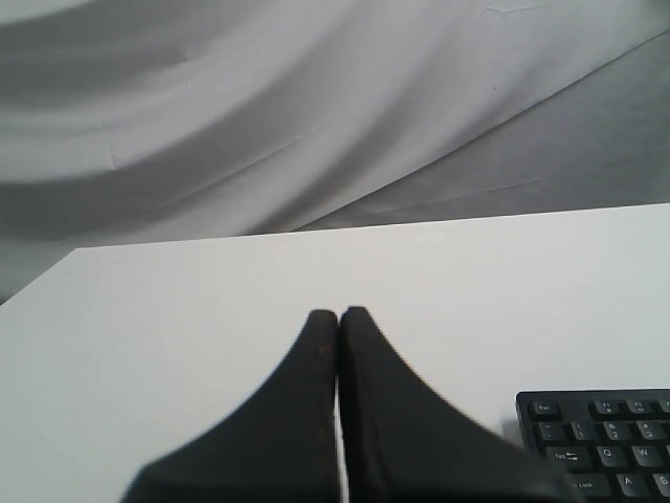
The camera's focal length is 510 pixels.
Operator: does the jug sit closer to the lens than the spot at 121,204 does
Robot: jug not visible
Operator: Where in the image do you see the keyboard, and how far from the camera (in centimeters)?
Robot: 607,440, 29.7 cm
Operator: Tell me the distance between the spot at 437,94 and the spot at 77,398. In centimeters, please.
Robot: 86.3
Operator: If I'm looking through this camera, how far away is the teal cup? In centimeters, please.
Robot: not found
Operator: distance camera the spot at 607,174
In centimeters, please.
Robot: 109.6
